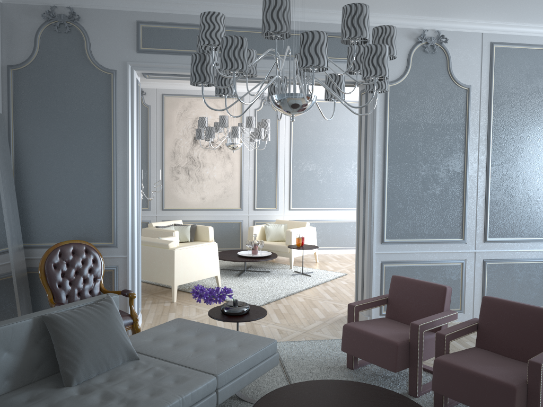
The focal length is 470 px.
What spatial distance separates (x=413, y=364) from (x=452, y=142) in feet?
7.27

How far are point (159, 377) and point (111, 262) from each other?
180cm

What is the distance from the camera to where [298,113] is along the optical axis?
90.4 inches

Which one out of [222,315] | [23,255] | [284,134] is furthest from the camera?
[284,134]

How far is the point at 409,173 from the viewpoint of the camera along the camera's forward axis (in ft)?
13.9

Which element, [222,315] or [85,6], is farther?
[85,6]

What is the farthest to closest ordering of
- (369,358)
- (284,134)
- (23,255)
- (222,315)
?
(284,134) → (23,255) → (222,315) → (369,358)

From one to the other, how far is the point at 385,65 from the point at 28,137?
296 cm

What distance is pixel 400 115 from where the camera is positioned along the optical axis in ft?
13.7

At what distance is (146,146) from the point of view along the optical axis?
24.3 ft

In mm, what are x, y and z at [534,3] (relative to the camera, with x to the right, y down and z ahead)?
(2108, -1533, 3764)

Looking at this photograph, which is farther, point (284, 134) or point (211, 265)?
point (284, 134)

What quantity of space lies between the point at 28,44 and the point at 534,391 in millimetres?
4087

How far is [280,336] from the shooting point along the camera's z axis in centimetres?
394

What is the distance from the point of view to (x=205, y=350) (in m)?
2.65

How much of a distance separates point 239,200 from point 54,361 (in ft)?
17.8

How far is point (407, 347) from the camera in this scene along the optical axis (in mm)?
2873

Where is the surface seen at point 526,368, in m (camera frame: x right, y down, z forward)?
(1.36, 0.92, 2.50)

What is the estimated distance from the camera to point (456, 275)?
435 cm

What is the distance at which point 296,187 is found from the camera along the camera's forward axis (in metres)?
7.80

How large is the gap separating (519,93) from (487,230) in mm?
1312

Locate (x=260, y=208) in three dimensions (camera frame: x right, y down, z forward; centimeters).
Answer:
(-19, 21, 772)

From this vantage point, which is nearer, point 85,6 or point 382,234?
point 85,6
